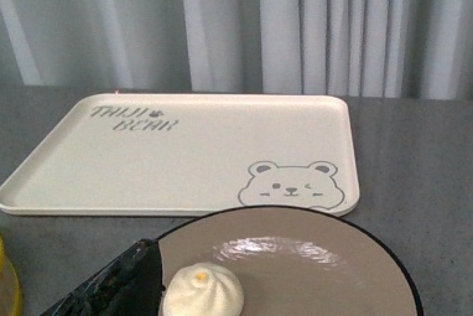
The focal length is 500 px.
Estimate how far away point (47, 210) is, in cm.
48.7
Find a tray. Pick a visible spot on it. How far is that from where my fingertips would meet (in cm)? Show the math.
Where the fingertips would meet: at (349, 255), depth ≈ 10.0 cm
Tray: at (128, 154), depth ≈ 59.5 cm
Forward = object depth - fingertip depth = 59.5 - 10.0 = 49.5 cm
Right of the fingertips ≈ -22.9 cm
Down from the fingertips ≈ -1.1 cm
Total distance = √(forward² + right² + down²) = √(49.5² + (-22.9)² + (-1.1)²) = 54.6 cm
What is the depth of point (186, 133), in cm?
64.2
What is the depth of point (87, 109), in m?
0.693
